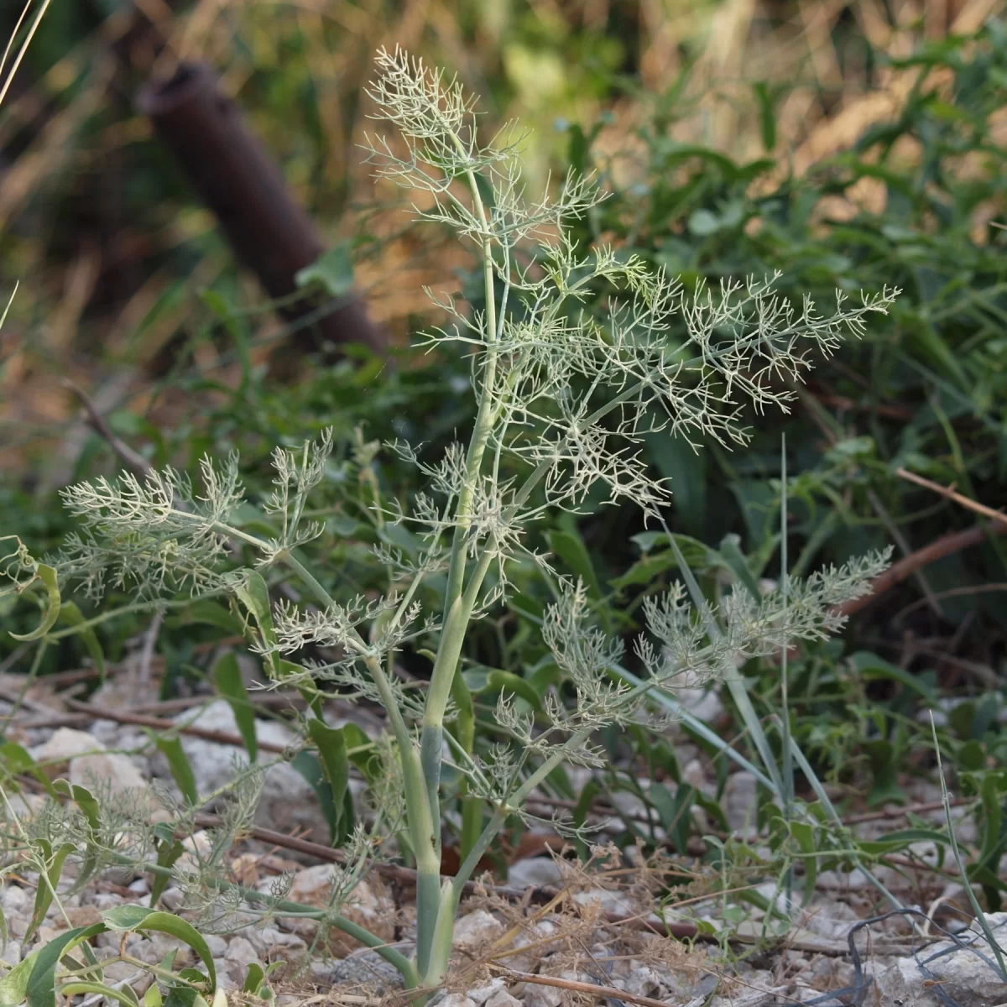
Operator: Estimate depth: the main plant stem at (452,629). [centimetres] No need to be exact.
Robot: 73 cm
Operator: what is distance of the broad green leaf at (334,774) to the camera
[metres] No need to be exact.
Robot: 0.84 m
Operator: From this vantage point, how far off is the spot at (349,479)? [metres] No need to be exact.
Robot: 1.06 m
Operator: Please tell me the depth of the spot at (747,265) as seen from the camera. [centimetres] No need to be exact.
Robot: 118 cm
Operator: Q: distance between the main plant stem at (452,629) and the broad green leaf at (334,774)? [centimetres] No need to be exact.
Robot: 14 cm
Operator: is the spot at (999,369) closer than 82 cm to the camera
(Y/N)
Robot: N
